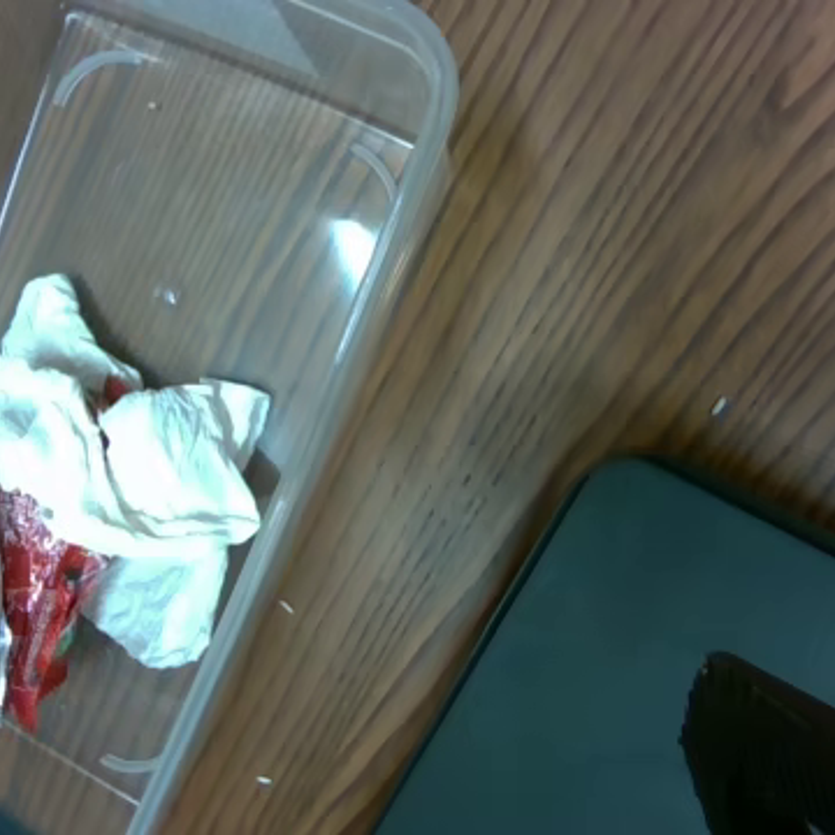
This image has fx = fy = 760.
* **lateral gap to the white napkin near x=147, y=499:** left by 6.2 centimeters
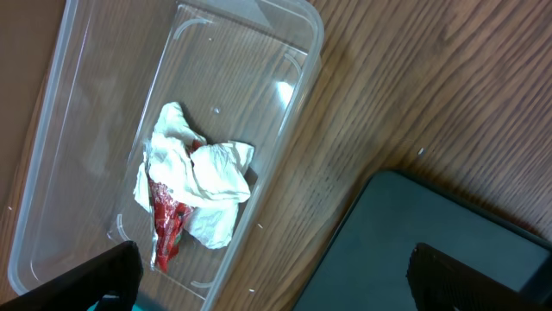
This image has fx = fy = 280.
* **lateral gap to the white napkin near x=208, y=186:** left by 6.2 centimeters
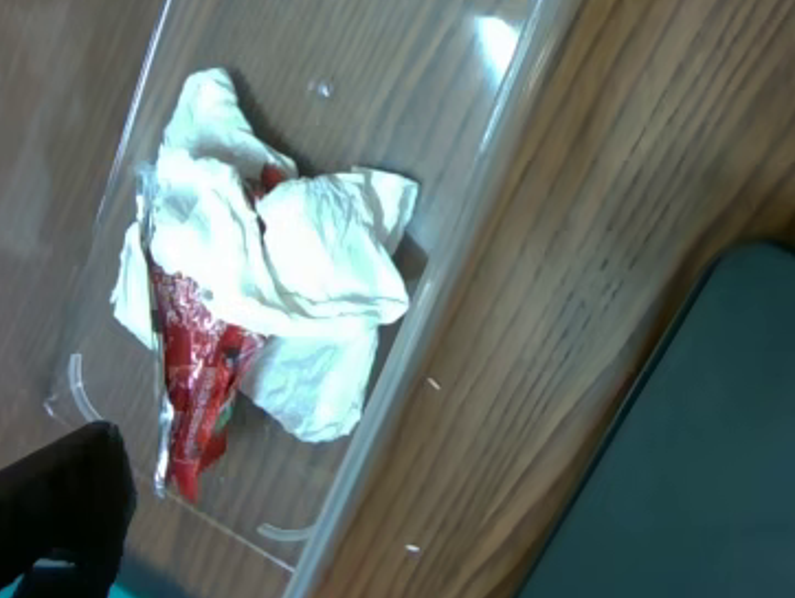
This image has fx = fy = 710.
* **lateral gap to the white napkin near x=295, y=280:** left by 6.4 centimeters
